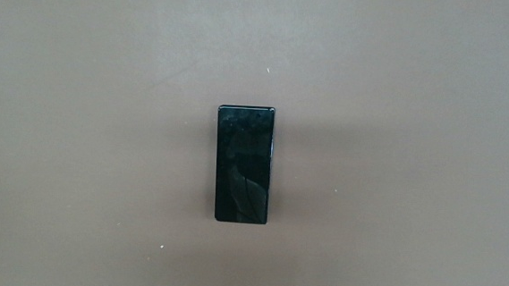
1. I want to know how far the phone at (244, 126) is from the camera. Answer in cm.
About 43.7cm from the camera.
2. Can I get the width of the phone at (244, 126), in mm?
I'd put it at 69mm.
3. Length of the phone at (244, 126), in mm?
Looks like 155mm.
